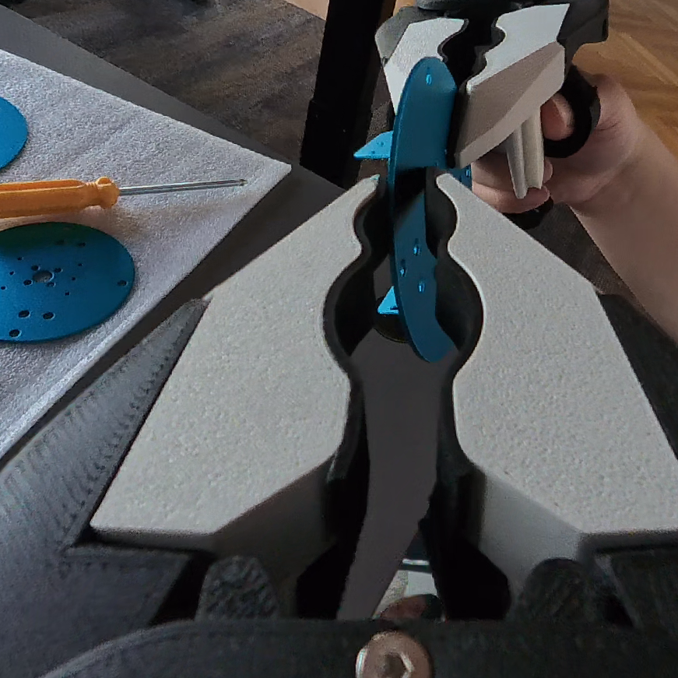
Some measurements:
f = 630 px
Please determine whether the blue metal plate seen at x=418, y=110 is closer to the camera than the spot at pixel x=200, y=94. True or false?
true
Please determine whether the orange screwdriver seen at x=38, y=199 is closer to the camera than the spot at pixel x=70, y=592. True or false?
false
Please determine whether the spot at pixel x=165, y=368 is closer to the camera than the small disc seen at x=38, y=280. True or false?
true
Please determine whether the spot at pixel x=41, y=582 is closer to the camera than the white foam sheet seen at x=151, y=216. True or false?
true
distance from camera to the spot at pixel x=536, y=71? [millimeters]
The spot at pixel x=536, y=71 sits about 179 mm away.
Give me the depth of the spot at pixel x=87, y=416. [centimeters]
Looks like 8.4 cm.
